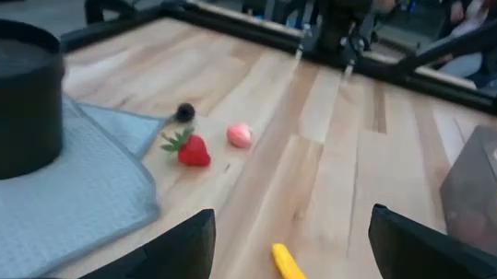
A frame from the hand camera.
Compared with panning left, does panning the camera right carry more or less chance of the tupperware blocking the middle of the view?
more

Would tapping the blue-grey cloth near (65, 203) from the left move it closer to the middle of the image?
yes

In image pixels, stepping by dx = x of the dark berry near (184, 112) minus x of the tupperware moves you which way, left or right?
left

